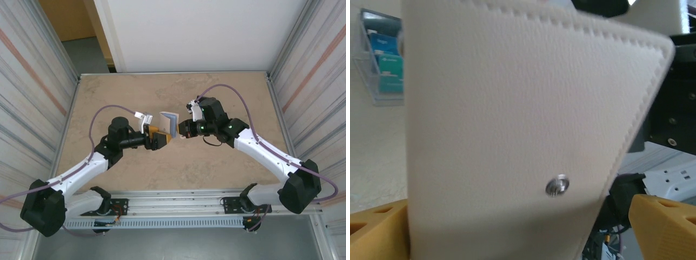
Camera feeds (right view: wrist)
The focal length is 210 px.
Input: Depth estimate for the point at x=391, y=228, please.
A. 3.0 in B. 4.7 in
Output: A
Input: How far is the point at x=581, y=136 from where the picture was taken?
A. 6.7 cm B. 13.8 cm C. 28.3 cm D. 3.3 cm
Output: A
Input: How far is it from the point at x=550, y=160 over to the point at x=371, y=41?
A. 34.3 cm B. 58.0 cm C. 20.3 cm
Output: A
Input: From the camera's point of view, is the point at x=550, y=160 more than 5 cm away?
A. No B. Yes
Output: B
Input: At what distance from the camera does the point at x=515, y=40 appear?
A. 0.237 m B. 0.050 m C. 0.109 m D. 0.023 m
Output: B
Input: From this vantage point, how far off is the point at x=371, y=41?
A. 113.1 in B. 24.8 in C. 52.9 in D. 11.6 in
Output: D
